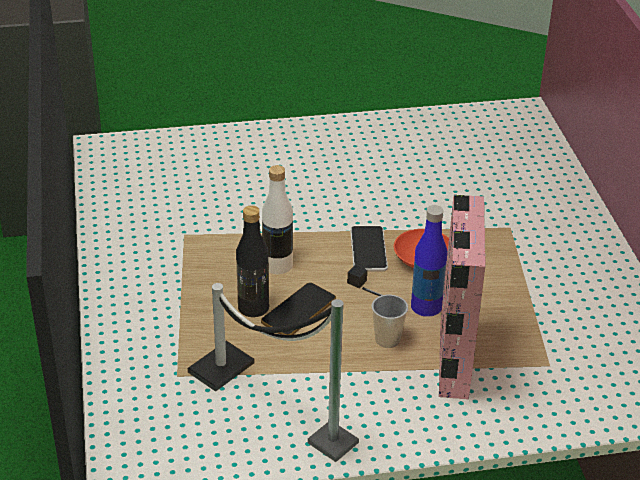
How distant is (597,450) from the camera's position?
2.125 meters

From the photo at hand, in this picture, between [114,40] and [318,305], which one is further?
[114,40]

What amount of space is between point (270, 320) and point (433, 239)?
344mm

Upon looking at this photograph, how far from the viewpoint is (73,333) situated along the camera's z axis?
7.528 ft

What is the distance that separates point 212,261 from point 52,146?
0.433m

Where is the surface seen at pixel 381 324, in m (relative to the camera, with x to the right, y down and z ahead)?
(0.111, 0.153, 2.255)

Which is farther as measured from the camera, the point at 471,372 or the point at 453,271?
the point at 471,372

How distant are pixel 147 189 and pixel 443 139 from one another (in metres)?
0.686

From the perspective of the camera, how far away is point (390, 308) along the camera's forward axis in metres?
2.301

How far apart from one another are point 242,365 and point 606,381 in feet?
2.148

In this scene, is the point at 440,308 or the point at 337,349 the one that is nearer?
the point at 337,349

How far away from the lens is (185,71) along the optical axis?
4390 mm

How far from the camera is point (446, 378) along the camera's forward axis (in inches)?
85.33

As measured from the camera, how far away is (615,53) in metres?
2.523

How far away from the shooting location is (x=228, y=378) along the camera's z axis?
2211mm

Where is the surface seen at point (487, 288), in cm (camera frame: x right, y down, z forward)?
(32.8, 9.5, 243.3)

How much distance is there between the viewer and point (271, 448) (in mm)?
2099
